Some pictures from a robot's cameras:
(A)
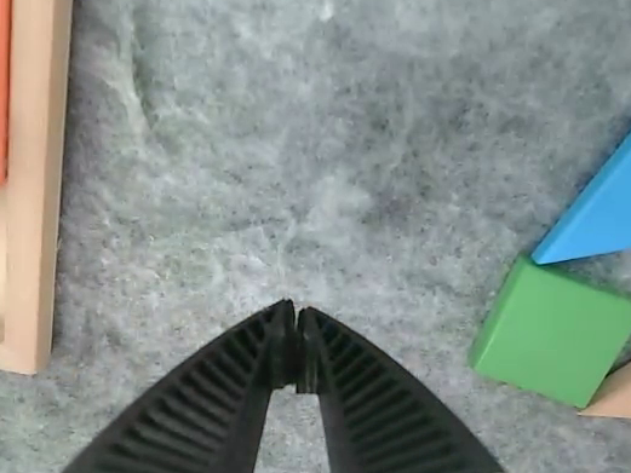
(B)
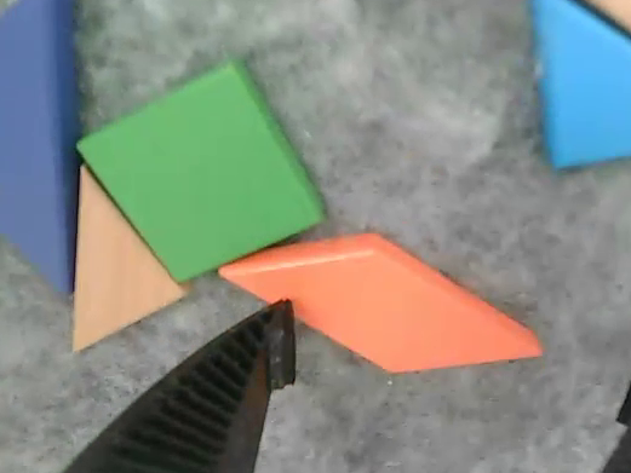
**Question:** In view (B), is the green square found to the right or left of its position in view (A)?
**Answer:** Left

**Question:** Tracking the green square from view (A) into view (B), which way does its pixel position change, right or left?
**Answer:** Left

